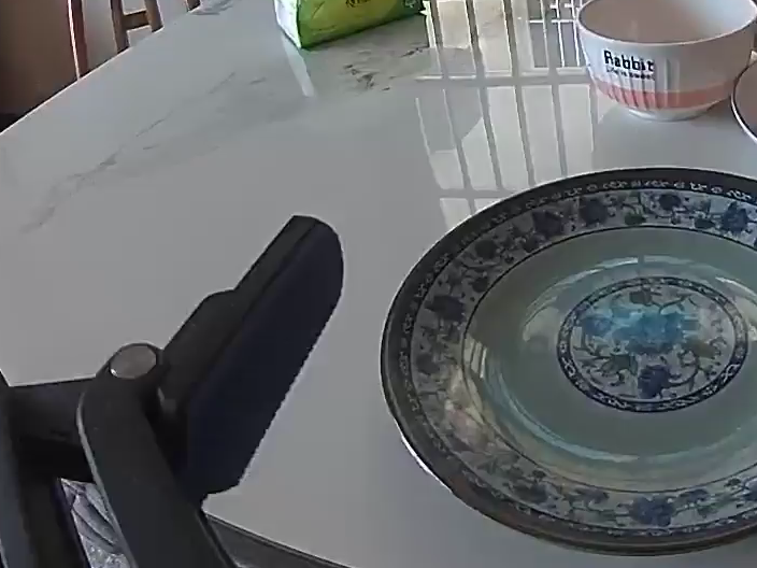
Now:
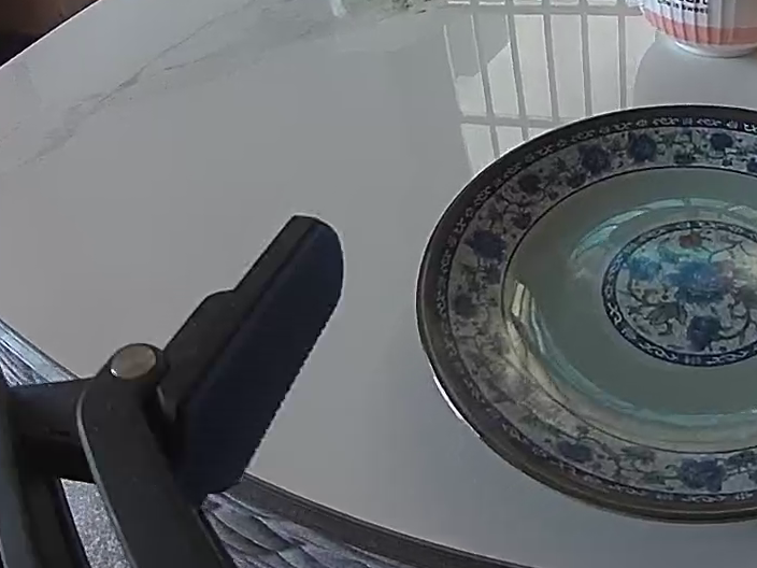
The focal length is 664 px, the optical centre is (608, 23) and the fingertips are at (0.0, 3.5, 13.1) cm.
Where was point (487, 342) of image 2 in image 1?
[448, 397]
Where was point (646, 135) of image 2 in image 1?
[597, 198]
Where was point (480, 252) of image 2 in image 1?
[440, 314]
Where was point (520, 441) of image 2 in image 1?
[479, 486]
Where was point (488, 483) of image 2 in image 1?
[451, 525]
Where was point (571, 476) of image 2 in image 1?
[527, 515]
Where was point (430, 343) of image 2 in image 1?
[394, 398]
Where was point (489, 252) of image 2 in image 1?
[449, 314]
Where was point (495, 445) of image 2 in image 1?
[455, 490]
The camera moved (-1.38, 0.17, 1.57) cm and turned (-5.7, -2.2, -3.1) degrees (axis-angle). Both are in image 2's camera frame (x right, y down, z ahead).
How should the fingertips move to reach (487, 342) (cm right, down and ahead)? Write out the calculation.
Same point in image 1: (448, 397)
Lens distortion: too large to triangulate
Depth by eye ~ 18.5 cm
Right of the camera ~ -3.7 cm
Down from the camera ~ 9.8 cm
Offset = (right, down, depth) - fingertips = (-3.7, 9.8, 18.5) - (0.0, 3.5, 13.1) = (-3.7, 6.3, 5.4) cm
Would closing now pinch that exact spot? no
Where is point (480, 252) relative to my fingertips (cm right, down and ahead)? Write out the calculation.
Same point in image 1: (440, 314)
Lens distortion: too large to triangulate
Depth by eye ~ 21.5 cm
Right of the camera ~ -4.4 cm
Down from the camera ~ 7.8 cm
Offset = (right, down, depth) - fingertips = (-4.4, 7.8, 21.5) - (0.0, 3.5, 13.1) = (-4.4, 4.3, 8.4) cm
Would closing now pinch that exact spot? no
